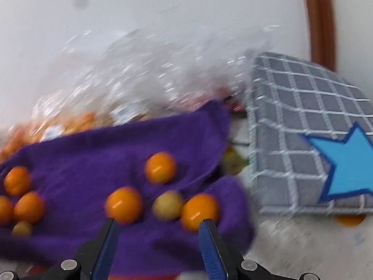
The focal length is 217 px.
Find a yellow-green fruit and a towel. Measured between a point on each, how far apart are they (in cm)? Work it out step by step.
Yellow-green fruit: pixel (168, 205), depth ≈ 19.2 cm
Towel: pixel (101, 147), depth ≈ 33.1 cm
Gap across the image ≈ 11.8 cm
Depth gap = 33.1 - 19.2 = 13.9 cm
Total distance = sqrt(gap across the image^2 + depth gap^2) = sqrt(11.8^2 + 13.9^2) = 18.2 cm
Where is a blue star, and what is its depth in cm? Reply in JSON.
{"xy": [329, 147], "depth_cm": 20.0}
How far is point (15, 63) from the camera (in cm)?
39.9
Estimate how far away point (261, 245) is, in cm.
16.1
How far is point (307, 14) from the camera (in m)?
0.337
